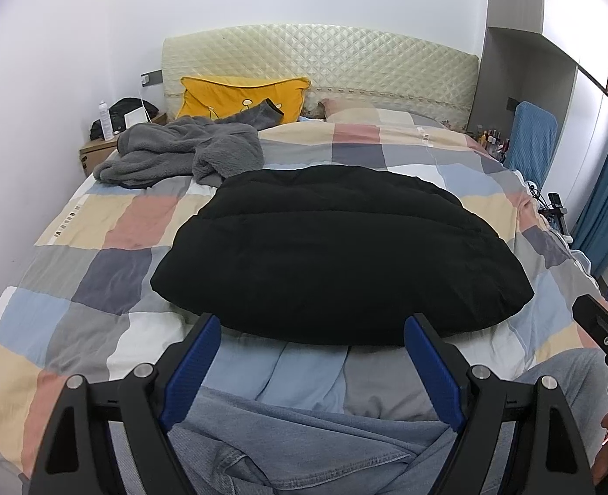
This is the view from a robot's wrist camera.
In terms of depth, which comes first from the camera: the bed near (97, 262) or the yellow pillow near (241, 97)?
The bed
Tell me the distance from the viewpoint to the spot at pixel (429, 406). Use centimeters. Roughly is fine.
28 cm
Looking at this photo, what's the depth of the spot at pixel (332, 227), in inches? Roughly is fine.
13 in
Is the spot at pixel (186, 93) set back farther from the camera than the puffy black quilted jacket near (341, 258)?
Yes
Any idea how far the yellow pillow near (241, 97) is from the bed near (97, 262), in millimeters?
968 mm
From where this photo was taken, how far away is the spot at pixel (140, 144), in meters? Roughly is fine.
0.75 m
